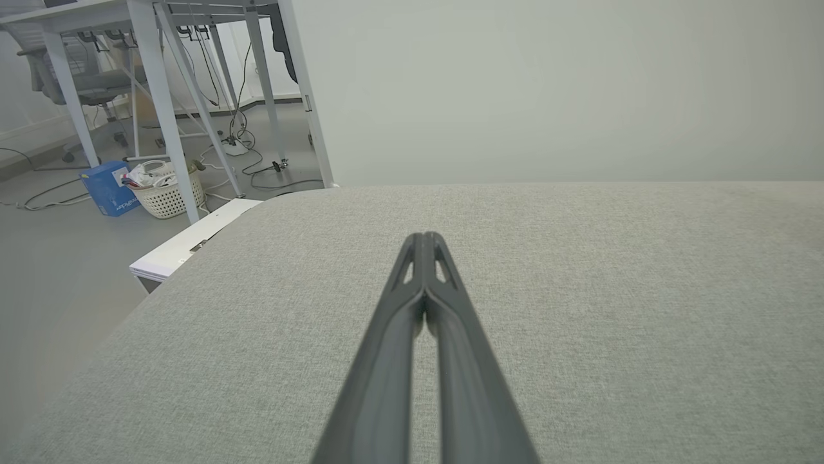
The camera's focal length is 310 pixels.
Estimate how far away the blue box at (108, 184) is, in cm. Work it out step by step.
True size: about 23.1 cm
Edge pixels: (101, 164), (120, 215)
Size in pixels = sqrt((120 - 101)^2 + (215 - 164)^2) = 54 px
Distance = focal length * true size / size in pixels = 310 * 23.1 / 54 = 132.6 cm
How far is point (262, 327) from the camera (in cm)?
27.0
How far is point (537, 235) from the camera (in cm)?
33.3
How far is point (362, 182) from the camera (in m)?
0.78
